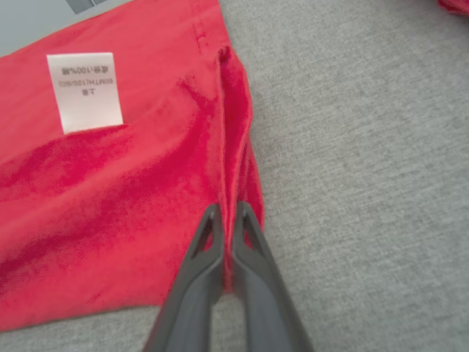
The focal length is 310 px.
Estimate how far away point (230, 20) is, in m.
0.181
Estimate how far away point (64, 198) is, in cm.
12.0
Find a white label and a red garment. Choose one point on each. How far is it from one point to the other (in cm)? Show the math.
White label: at (82, 71), depth ≈ 12.6 cm
Red garment: at (15, 224), depth ≈ 12.1 cm
Difference across the image ≈ 6.8 cm
Depth difference = 12.6 − 12.1 = 0.5 cm
Straight-line distance = √(difference across the image² + depth difference²) = √(6.8² + 0.5²) = 6.8 cm
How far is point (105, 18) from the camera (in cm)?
22.5
